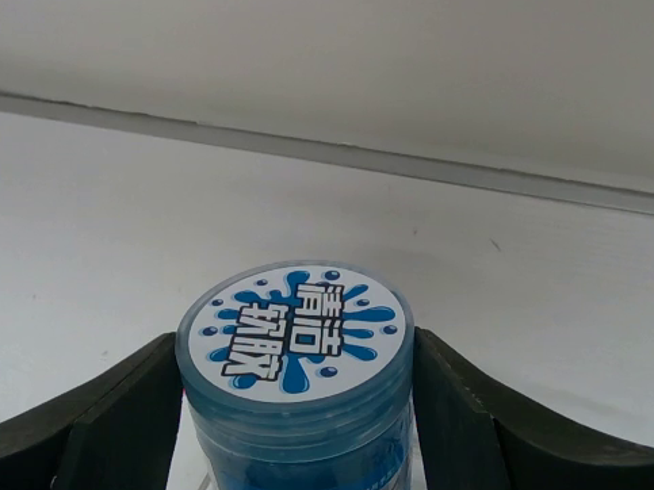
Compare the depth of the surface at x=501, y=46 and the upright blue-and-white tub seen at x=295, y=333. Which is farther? The surface at x=501, y=46.
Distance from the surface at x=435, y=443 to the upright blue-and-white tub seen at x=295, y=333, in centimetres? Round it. 4 centimetres.
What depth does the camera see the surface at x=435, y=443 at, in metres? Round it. 0.12 metres.
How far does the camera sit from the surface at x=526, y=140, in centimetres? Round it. 31 centimetres.
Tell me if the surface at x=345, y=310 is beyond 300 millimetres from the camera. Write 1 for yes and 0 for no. 0
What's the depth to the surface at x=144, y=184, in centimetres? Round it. 38 centimetres.
